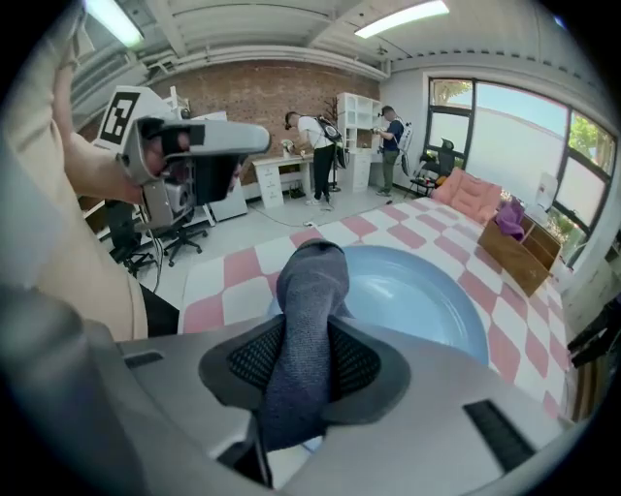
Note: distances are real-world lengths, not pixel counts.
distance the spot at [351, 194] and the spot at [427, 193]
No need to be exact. 1.6 metres
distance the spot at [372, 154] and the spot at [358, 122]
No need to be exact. 0.7 metres
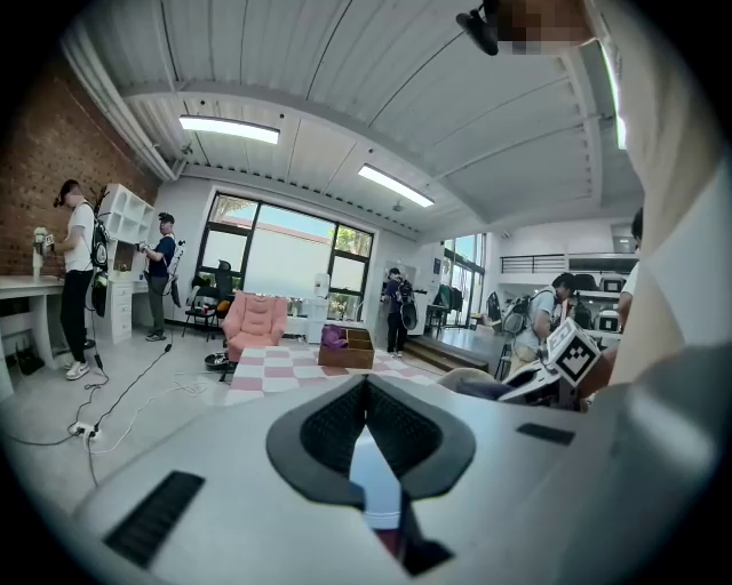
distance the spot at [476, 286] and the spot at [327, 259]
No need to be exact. 4.4 metres
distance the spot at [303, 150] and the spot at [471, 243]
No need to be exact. 5.0 metres
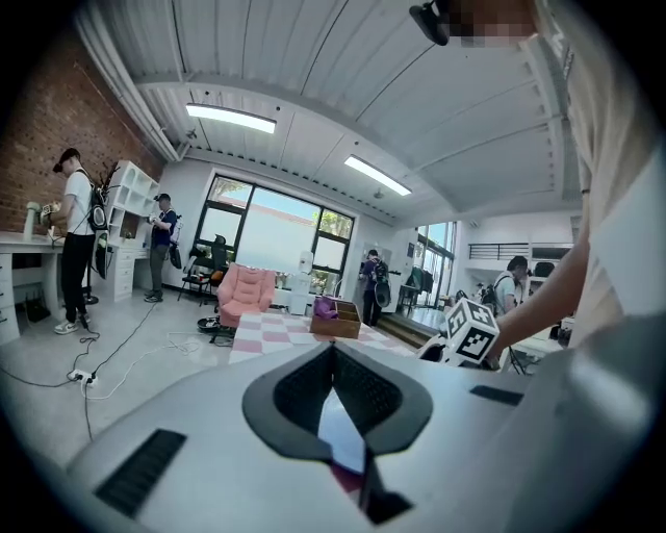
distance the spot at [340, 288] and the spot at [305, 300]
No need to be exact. 1.2 metres
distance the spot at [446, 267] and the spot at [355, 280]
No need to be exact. 3.5 metres
